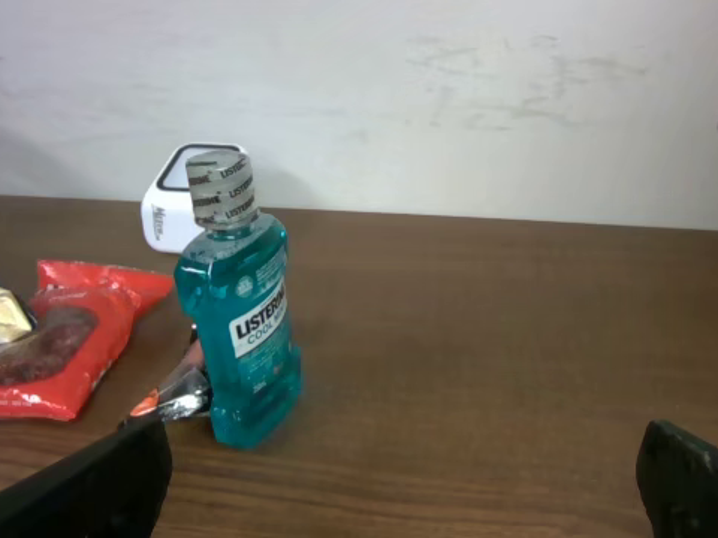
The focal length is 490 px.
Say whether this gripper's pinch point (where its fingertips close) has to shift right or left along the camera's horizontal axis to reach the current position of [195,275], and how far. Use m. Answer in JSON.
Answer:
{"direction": "left", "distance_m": 0.089}

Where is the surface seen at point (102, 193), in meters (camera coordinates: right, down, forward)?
(-0.350, -0.104, 0.694)

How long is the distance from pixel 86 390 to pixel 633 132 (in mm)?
595

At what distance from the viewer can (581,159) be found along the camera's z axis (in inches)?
22.35

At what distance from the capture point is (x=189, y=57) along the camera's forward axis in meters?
0.586

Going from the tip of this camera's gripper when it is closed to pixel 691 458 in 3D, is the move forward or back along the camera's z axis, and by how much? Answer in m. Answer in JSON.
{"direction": "back", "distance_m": 0.021}

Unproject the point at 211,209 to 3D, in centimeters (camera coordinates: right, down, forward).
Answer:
(-7.3, -3.0, 24.9)

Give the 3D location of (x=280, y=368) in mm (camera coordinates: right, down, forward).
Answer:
(-48, 62, 309)

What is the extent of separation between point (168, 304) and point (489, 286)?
302 millimetres

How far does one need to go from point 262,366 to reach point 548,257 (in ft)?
1.172

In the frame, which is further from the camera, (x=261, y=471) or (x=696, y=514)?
(x=261, y=471)

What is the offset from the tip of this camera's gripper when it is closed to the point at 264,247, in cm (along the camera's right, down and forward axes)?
(-5.9, -4.6, 17.4)

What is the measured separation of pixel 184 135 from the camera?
63.4 centimetres

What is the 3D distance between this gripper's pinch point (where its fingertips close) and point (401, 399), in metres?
0.253

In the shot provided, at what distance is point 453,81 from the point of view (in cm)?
55.0

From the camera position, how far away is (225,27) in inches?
22.17

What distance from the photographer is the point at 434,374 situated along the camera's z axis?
0.362 meters

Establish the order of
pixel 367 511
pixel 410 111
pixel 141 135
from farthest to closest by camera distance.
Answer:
pixel 141 135 > pixel 410 111 > pixel 367 511

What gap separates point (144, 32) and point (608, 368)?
605mm

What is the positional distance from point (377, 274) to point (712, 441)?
311 mm

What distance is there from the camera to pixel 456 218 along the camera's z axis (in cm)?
61.5

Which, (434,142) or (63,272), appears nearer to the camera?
(63,272)

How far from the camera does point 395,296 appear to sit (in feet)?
1.507

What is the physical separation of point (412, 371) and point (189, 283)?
7.25 inches

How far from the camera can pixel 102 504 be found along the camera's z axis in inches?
3.11

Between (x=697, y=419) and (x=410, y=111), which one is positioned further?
(x=410, y=111)

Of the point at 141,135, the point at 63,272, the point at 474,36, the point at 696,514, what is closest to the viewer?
the point at 696,514
